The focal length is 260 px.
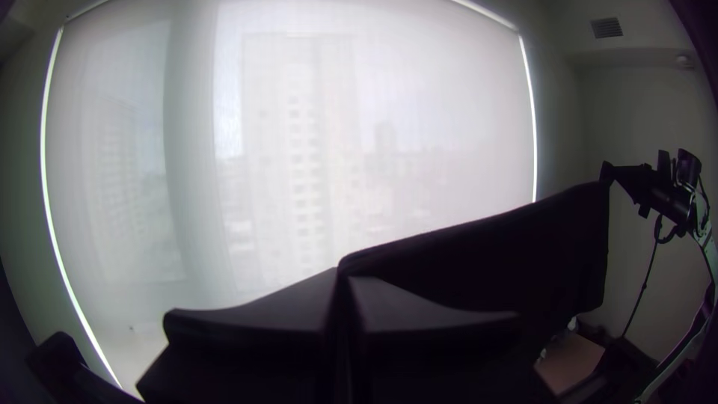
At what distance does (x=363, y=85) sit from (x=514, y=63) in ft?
2.47

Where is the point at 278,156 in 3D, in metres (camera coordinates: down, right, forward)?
(-0.122, -0.151, 0.604)

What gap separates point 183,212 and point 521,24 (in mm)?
1499

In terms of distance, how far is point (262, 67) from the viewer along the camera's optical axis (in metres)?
0.55

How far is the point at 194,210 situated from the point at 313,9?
0.62 m

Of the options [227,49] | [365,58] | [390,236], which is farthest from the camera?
[390,236]

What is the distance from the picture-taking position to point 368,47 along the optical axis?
0.61 m

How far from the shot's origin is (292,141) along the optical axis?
607 millimetres

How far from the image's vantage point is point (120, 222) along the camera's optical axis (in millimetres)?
493

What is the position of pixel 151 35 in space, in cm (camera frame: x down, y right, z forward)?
(-45.5, -50.2, 42.6)

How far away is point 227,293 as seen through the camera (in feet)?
2.04

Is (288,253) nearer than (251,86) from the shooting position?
No

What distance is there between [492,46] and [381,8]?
0.49 m

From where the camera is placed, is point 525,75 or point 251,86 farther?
point 525,75

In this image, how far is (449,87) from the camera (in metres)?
0.71

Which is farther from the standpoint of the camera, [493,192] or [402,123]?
[493,192]

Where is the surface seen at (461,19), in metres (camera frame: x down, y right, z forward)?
(-0.680, 0.437, 0.678)

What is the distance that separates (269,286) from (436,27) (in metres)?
0.96

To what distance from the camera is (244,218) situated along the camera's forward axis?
0.60 meters

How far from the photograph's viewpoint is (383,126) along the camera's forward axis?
2.196 feet

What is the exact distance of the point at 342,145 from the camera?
0.65 metres

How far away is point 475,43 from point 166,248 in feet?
3.90

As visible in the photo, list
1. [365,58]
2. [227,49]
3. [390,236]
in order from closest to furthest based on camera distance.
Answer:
[227,49], [365,58], [390,236]
